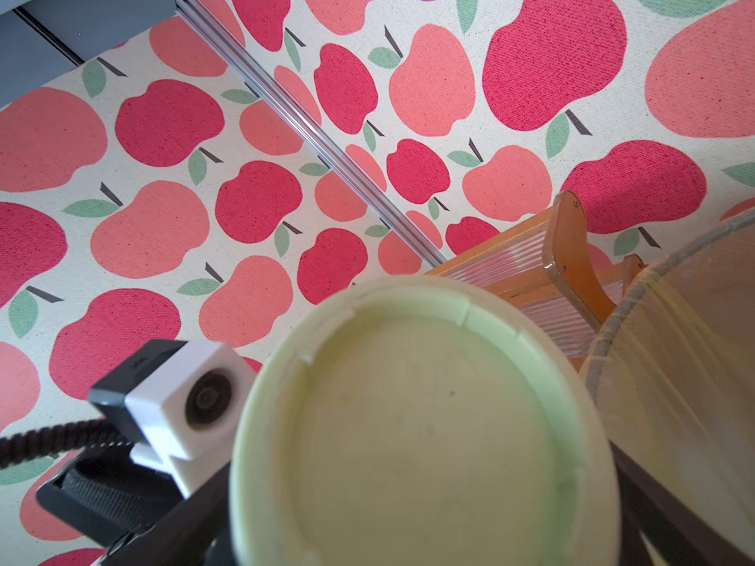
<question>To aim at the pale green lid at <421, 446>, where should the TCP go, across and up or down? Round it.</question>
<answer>left: 0 centimeters / up: 2 centimeters</answer>
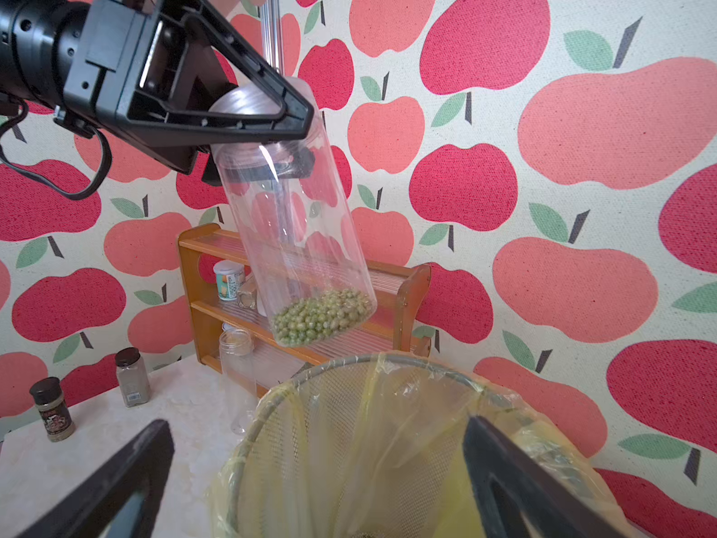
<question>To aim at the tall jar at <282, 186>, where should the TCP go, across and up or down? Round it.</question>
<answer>left: 2 centimeters / up: 5 centimeters</answer>
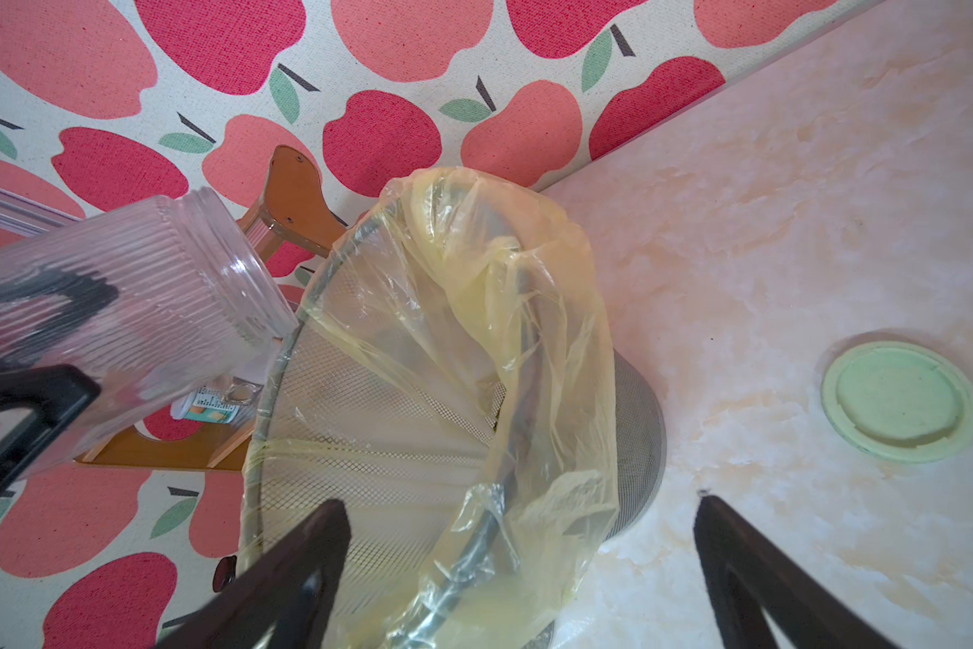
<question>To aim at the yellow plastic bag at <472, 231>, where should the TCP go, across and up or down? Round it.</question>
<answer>left: 2 centimeters / up: 4 centimeters</answer>
